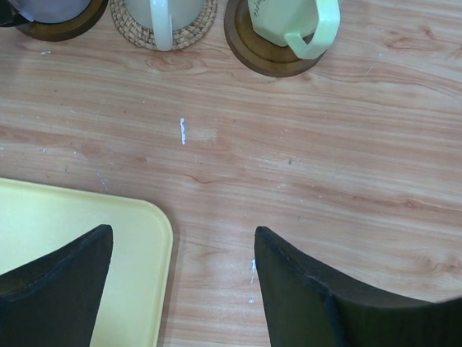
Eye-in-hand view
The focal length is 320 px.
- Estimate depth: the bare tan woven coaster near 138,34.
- The distance from the camera to the bare tan woven coaster near 138,34 comes out to 0.312 metres.
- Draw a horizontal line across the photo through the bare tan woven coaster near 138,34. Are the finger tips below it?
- Yes.
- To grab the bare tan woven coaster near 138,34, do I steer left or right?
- In the photo, the bare tan woven coaster near 138,34 is found to the left of the gripper.
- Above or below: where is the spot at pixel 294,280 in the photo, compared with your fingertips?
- The spot at pixel 294,280 appears below the fingertips in the photo.
